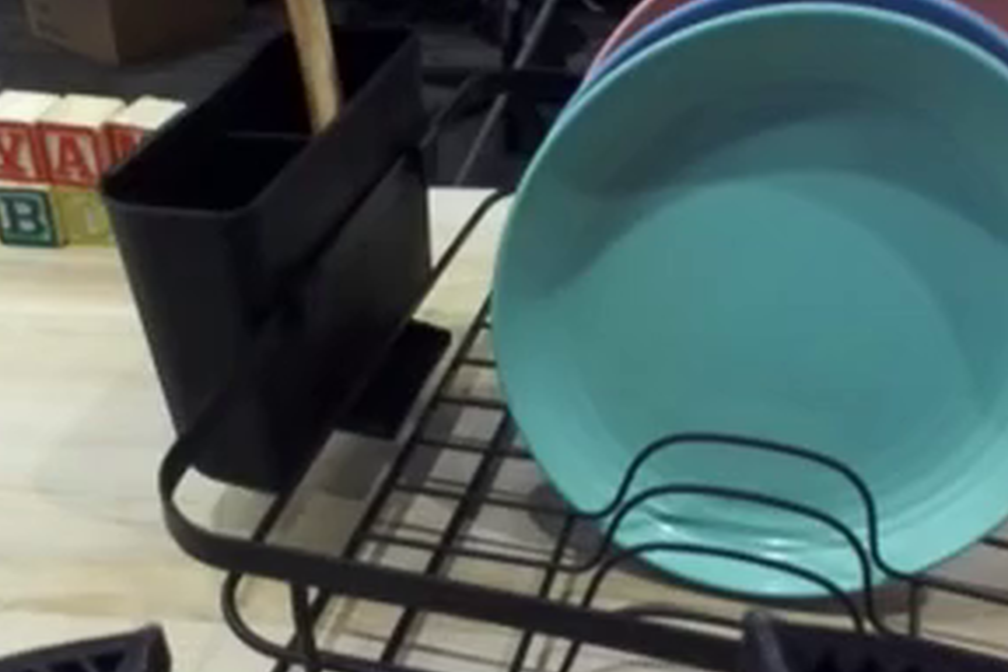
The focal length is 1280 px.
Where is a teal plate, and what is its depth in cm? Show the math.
Location: (810, 264)
Opposite edges: (805, 5), (805, 593)
Size in the image = 593 - 5 = 588 px
Actual size ~ 17.2 cm
Depth = focal length * actual size / size in the image = 1280 * 17.2 / 588 = 37.4 cm
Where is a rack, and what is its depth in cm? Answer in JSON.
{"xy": [442, 600], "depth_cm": 28.3}
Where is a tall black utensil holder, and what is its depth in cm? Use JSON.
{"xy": [271, 215], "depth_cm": 35.2}
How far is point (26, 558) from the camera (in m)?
0.43
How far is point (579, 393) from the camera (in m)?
0.41
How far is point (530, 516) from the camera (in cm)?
45.2
